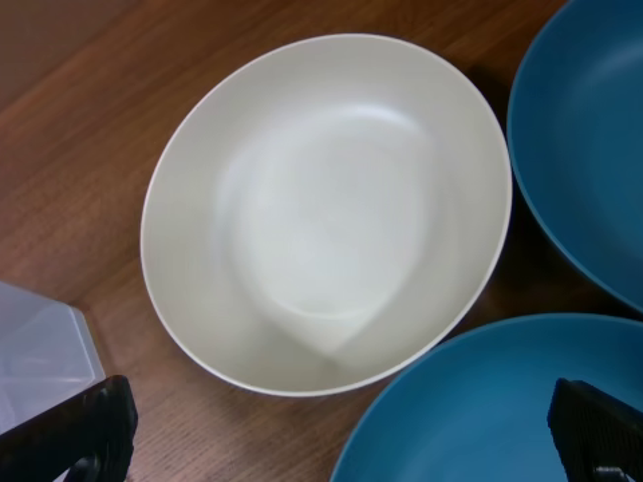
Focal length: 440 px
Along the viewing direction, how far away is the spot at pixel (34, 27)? 413 millimetres
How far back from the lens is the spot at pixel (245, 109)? 285 millimetres
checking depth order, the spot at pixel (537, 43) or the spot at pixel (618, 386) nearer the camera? the spot at pixel (618, 386)
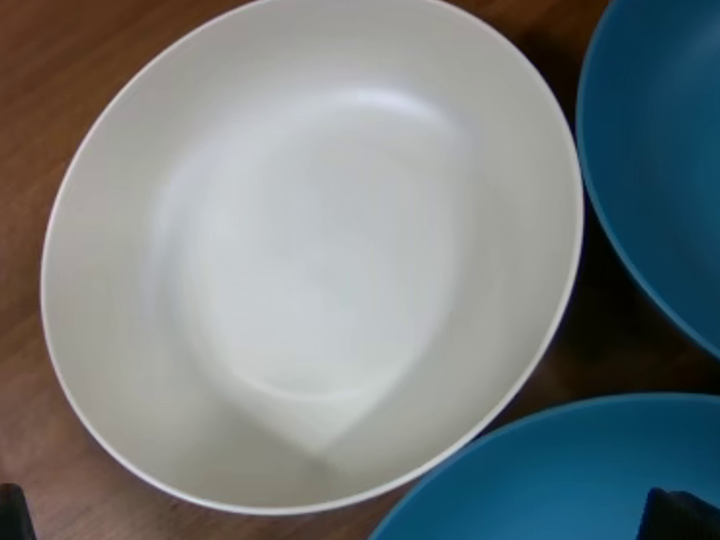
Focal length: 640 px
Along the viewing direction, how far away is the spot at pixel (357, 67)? 282 millimetres
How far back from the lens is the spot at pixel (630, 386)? 224 millimetres
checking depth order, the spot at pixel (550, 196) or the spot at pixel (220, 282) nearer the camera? the spot at pixel (550, 196)
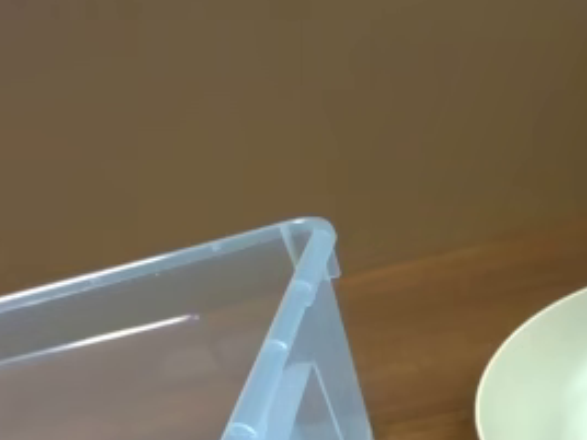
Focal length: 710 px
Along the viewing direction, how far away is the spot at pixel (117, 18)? 598 millimetres
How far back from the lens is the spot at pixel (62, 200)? 675 millimetres
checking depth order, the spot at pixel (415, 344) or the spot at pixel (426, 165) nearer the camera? the spot at pixel (415, 344)
